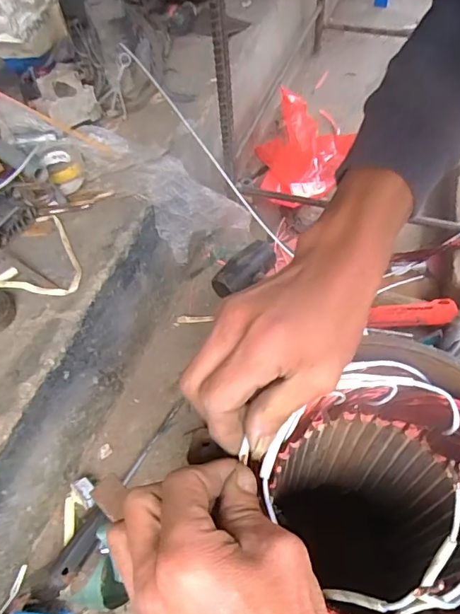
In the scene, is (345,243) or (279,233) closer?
(345,243)

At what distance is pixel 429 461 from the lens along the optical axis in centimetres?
35.2

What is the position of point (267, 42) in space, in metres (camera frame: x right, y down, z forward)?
(0.074, -0.505, 0.956)

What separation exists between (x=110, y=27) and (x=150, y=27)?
14.6 centimetres

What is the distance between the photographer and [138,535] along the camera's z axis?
0.750 ft

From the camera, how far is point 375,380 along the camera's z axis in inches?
12.65

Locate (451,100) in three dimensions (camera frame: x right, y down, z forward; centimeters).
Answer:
(13.2, -12.2, 28.8)

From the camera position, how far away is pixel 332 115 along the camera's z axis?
107.9cm

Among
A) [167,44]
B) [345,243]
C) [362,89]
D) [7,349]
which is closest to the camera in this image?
[345,243]

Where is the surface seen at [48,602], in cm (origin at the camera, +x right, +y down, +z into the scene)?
(-20.0, 32.5, 49.4)

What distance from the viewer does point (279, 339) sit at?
0.800 feet

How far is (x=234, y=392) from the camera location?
0.250 metres

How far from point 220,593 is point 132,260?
1.529 feet

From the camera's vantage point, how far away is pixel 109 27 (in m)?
0.741

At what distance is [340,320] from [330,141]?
800 mm

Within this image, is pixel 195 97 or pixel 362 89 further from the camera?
pixel 362 89

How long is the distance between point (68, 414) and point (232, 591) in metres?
0.389

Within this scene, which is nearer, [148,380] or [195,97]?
[148,380]

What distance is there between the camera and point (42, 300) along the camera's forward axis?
53.0 cm

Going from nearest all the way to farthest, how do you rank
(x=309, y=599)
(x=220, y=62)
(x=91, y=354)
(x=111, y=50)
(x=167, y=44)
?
(x=309, y=599) → (x=91, y=354) → (x=220, y=62) → (x=111, y=50) → (x=167, y=44)

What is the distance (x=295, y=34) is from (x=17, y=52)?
0.614 m

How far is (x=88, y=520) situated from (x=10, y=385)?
19.3 cm

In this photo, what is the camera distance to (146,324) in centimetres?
66.8
